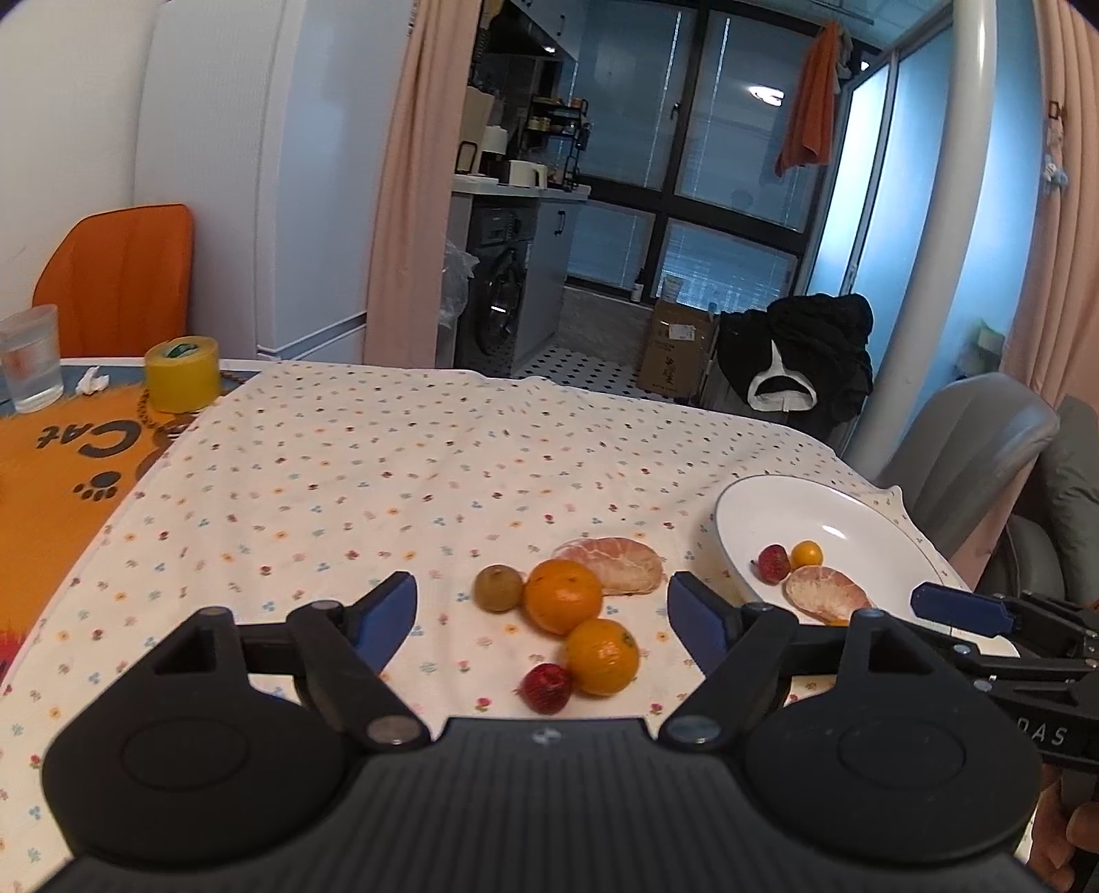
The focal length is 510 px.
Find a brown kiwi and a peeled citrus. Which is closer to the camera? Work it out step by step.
Brown kiwi: at (500, 588), depth ~ 27.0 cm
Peeled citrus: at (612, 564), depth ~ 30.9 cm
Compare the depths: 27.0 < 30.9
Answer: brown kiwi
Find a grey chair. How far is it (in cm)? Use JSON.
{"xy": [962, 440], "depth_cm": 90.6}
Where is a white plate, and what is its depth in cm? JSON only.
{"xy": [825, 509], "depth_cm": 38.9}
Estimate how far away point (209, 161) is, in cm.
71.1
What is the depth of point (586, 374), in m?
2.588
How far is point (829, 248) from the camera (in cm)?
193.8
